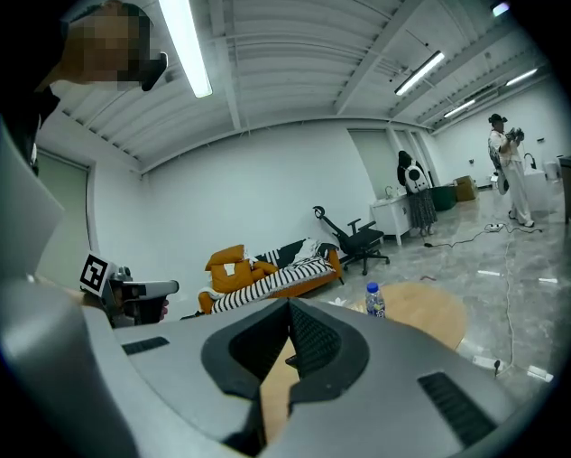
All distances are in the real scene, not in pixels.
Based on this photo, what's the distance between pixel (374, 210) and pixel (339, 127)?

Around 182cm, point to point.

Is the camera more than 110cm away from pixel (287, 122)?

yes

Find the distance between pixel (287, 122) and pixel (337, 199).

roughly 161cm

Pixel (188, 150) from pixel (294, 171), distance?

Close to 185cm.

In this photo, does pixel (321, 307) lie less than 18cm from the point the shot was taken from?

yes

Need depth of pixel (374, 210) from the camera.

225cm.

